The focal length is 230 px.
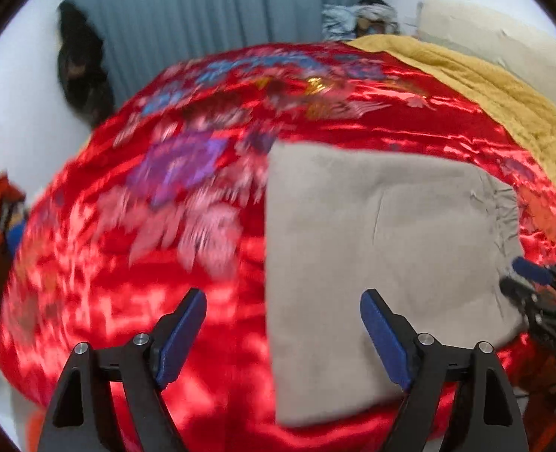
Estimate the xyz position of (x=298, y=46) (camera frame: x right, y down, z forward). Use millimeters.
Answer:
(116, -1057, 1056)

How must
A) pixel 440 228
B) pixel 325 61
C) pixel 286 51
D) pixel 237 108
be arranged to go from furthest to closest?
1. pixel 286 51
2. pixel 325 61
3. pixel 237 108
4. pixel 440 228

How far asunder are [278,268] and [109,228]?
239mm

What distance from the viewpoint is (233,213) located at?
243mm

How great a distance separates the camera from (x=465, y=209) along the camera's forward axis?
0.180 m

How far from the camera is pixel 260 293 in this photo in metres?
0.182

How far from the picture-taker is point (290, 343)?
136mm

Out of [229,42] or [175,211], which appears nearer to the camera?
[175,211]

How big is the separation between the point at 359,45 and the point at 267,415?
1691 millimetres

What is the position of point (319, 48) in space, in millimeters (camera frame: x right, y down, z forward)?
(223, -966, 969)

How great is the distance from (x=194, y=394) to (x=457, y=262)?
243mm

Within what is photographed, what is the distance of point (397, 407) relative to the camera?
0.330ft

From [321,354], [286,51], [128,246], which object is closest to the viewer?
[321,354]

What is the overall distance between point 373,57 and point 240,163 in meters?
0.867

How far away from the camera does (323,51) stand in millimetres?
894

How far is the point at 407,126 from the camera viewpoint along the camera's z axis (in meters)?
0.351

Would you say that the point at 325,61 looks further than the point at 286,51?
No

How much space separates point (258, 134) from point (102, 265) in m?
0.289

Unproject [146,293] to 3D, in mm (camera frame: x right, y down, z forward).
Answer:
(-124, 63, 186)

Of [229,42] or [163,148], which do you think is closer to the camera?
[163,148]

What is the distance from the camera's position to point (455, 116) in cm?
38.8

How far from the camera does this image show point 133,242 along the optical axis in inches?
9.01

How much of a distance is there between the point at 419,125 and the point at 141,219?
0.491 meters
